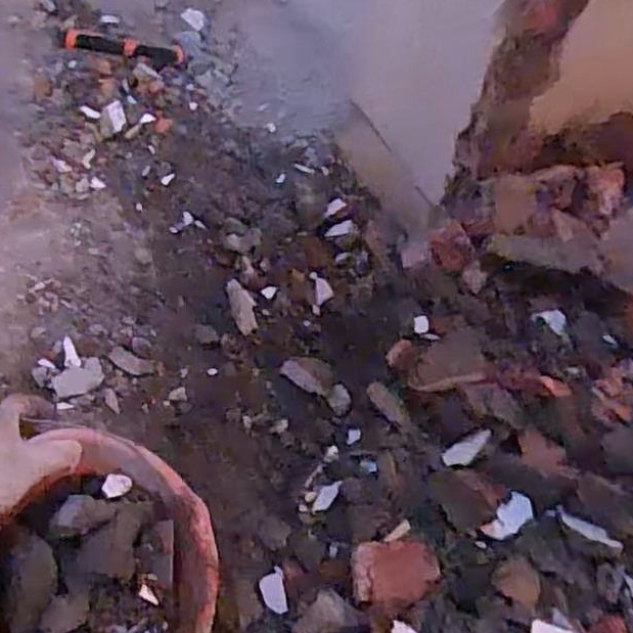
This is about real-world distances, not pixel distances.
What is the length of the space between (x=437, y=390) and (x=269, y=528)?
0.821 feet

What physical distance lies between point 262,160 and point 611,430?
2.074ft

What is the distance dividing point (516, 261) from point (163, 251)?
473mm

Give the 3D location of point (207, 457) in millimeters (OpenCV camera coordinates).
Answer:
(-141, 178, 870)

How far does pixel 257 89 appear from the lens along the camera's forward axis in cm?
126.2

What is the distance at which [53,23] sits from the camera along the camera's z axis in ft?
3.89

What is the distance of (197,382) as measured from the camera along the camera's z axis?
3.012ft

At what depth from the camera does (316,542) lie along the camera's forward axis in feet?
2.63

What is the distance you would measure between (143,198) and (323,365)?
382 mm

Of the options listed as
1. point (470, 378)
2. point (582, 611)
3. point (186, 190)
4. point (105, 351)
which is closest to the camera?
point (582, 611)

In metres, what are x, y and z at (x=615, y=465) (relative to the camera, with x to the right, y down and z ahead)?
(0.290, 0.150, 0.752)

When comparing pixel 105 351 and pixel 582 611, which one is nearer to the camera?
pixel 582 611

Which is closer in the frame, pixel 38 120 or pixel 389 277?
pixel 389 277

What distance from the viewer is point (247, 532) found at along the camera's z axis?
32.17 inches

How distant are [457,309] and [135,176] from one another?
0.53 meters

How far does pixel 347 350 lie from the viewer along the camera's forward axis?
3.037 ft

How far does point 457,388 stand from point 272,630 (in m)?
0.33

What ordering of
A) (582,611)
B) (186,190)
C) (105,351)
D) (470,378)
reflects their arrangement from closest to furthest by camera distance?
(582,611)
(470,378)
(105,351)
(186,190)

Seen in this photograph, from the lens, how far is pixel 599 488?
0.75 meters

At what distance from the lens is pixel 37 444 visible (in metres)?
0.64

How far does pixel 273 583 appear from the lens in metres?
0.77

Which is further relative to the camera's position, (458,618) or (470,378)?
(470,378)

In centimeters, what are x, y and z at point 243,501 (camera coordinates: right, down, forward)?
(-9.1, 22.5, 84.3)
